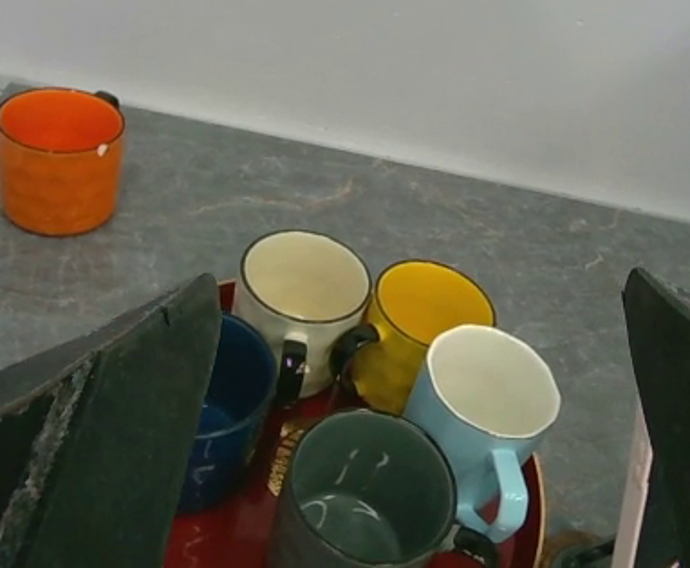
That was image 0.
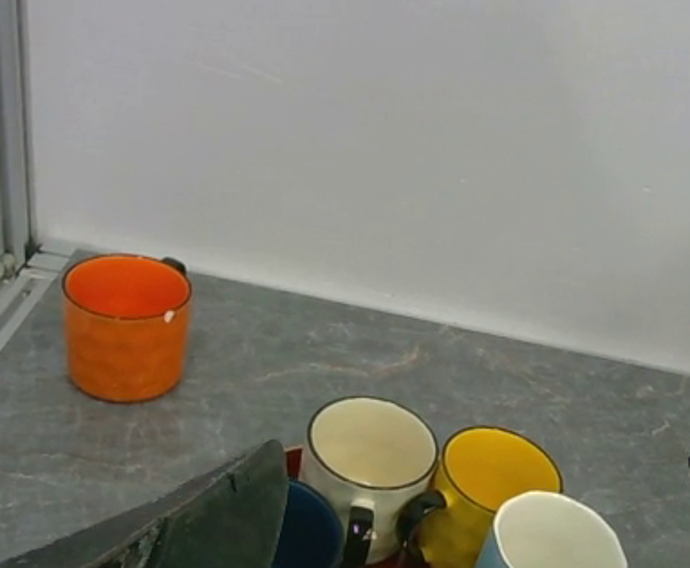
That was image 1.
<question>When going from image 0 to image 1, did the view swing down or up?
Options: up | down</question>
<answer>up</answer>
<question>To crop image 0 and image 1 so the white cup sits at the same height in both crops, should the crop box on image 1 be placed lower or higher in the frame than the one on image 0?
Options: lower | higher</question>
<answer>lower</answer>
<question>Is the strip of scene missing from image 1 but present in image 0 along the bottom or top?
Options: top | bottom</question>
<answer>bottom</answer>
